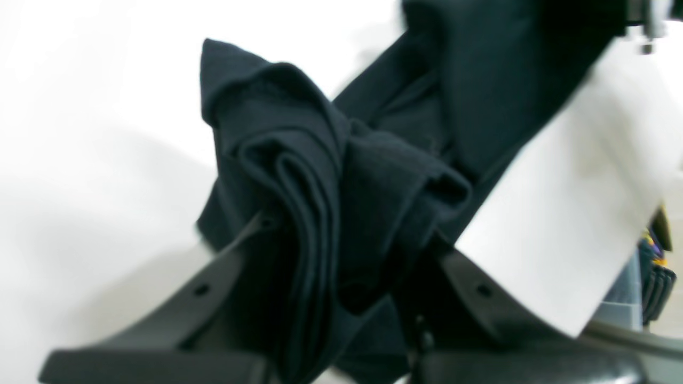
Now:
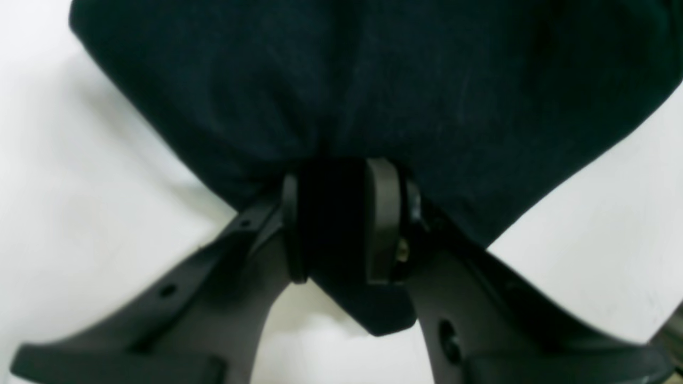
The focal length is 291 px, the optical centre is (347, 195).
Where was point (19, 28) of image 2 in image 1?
[162, 248]
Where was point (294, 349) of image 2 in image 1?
out of view
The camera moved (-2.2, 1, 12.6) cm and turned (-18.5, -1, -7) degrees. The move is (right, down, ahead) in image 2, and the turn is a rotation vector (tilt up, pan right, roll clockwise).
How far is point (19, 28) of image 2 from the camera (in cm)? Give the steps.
Match in image 1: (162, 248)
Lens distortion: too large to triangulate
Estimated depth ≈ 10.0 cm
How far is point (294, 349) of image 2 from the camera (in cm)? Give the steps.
Match in image 1: out of view, so can't triangulate
Estimated depth ≈ 13.4 cm
